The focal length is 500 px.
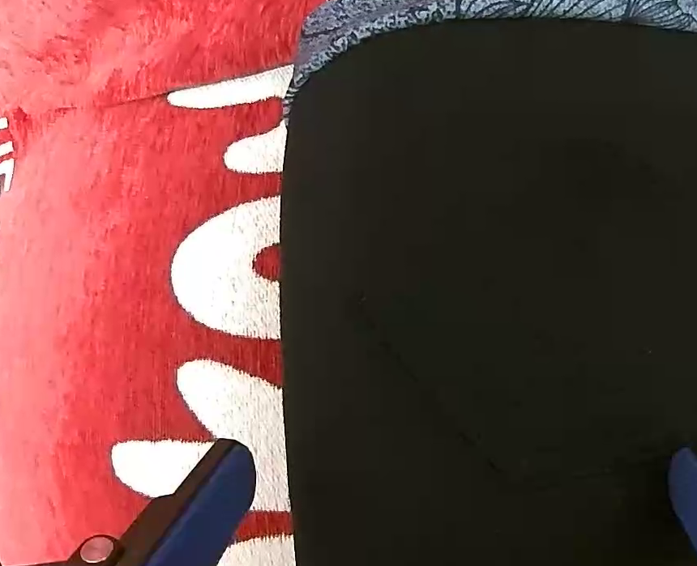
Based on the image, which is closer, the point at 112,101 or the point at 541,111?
the point at 541,111

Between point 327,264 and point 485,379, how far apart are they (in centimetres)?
5.6

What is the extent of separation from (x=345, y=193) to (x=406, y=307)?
4.2cm

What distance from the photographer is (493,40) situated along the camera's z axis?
0.155 m

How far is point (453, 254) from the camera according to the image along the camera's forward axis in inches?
5.44

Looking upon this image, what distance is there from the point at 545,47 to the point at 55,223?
0.274m

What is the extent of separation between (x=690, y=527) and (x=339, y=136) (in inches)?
5.95

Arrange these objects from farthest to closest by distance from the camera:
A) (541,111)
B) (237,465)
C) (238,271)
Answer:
(238,271)
(541,111)
(237,465)

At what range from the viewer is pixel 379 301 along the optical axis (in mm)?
139

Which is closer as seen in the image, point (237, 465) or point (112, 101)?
point (237, 465)

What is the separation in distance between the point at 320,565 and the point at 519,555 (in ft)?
0.169

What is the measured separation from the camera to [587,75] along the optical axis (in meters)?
0.144

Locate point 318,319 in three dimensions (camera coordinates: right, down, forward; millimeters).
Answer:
(-9, 10, 144)

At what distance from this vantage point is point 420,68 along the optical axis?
0.521ft

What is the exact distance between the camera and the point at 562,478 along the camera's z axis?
110mm

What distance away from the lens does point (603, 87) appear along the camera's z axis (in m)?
0.142

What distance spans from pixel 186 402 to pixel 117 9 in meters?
0.207

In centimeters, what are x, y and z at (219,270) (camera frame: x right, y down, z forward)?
(-5.8, -0.6, 21.9)

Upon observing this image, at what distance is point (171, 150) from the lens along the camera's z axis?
254 mm

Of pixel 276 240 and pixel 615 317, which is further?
pixel 276 240

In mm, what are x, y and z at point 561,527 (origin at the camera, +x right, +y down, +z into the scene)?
(50, 61, 106)

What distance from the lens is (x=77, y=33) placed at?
241mm

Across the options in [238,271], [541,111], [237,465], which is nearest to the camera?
[237,465]
